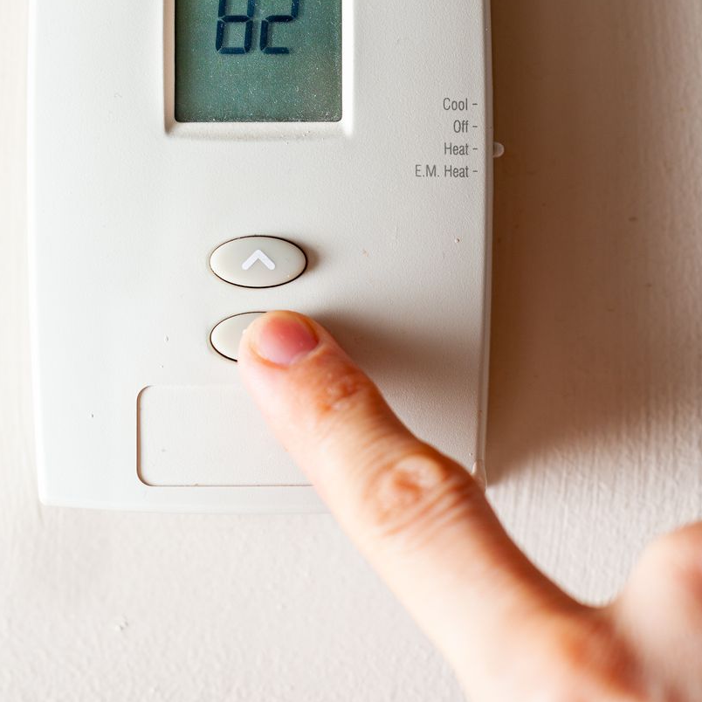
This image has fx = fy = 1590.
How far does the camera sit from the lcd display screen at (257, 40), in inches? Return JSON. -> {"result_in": 10.1}
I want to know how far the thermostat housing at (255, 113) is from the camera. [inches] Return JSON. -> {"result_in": 10.1}
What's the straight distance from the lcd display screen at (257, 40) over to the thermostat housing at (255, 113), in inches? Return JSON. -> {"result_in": 0.5}
